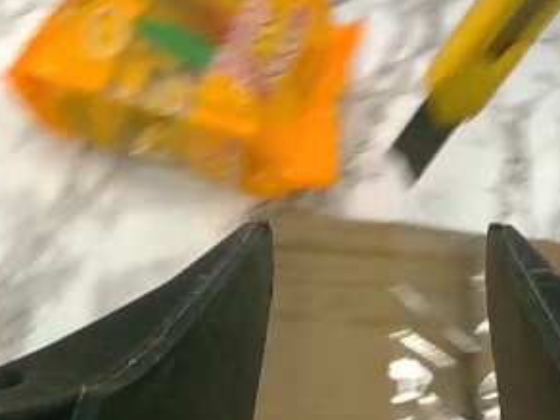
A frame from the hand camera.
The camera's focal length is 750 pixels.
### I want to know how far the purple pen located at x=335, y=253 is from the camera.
I can't find the purple pen in this picture.

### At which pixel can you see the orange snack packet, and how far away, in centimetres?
x=185, y=62, 42.5 cm

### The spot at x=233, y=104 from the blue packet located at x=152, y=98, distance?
I don't see any blue packet in this image.

